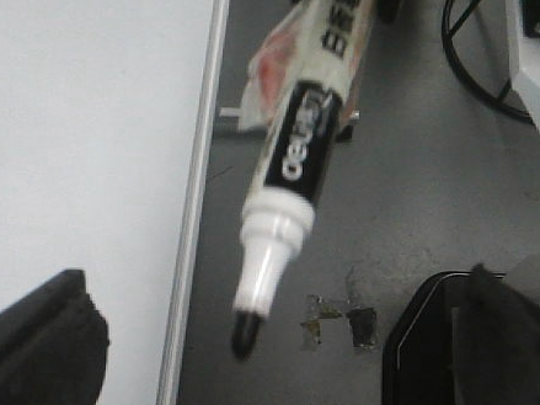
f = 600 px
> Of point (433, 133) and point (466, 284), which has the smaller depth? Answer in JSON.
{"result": "point (466, 284)"}
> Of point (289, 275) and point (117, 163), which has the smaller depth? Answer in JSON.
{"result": "point (117, 163)"}
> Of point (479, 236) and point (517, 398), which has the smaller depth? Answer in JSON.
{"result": "point (517, 398)"}
